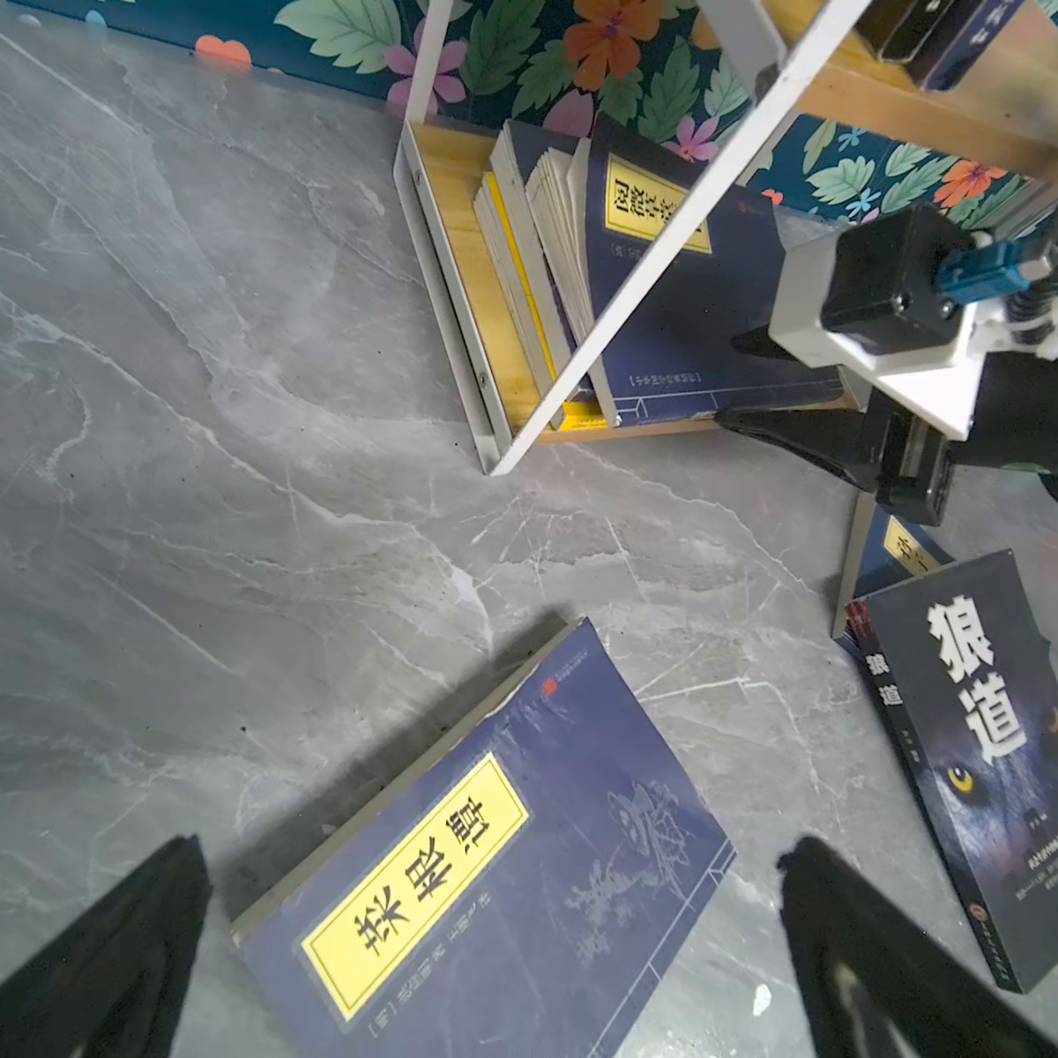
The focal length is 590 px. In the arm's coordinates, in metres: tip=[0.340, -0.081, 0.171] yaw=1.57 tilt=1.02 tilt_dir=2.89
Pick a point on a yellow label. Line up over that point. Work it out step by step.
Yellow label: pixel (359, 945)
Spot straight below the gripper: (343, 883)
Error right in the image ≈ 0.009 m
Error up in the image ≈ -0.018 m
Image right, in the arm's axes = (cos(yaw), sin(yaw)) = (cos(1.57), sin(1.57)) = (0.001, 1.000)
Image up, in the arm's axes = (-sin(yaw), cos(yaw)) = (-1.000, 0.001)
Move = error right * image right + error up * image up = 0.009 * (0.001, 1.000) + (-0.018) * (-1.000, 0.001) = (0.018, 0.009) m
New position = tip + move = (0.340, -0.081) + (0.018, 0.009) = (0.358, -0.072) m
Length of the move = sqrt(0.018^2 + 0.009^2) = 0.02012 m
Lined up before the move (within 0.02 m)? 0.02012 >= 0.02, so no
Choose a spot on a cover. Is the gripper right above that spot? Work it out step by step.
Cover: pixel (488, 931)
Spot straight below the gripper: (343, 883)
Error right in the image ≈ 0.060 m
Error up in the image ≈ -0.016 m
Image right, in the arm's axes = (cos(yaw), sin(yaw)) = (cos(1.57), sin(1.57)) = (0.001, 1.000)
Image up, in the arm's axes = (-sin(yaw), cos(yaw)) = (-1.000, 0.001)
Move = error right * image right + error up * image up = 0.060 * (0.001, 1.000) + (-0.016) * (-1.000, 0.001) = (0.016, 0.060) m
New position = tip + move = (0.340, -0.081) + (0.016, 0.060) = (0.356, -0.021) m
Length of the move = sqrt(0.016^2 + 0.060^2) = 0.062 m
Lined up (within 0.02 m)? 0.062 >= 0.02, so no
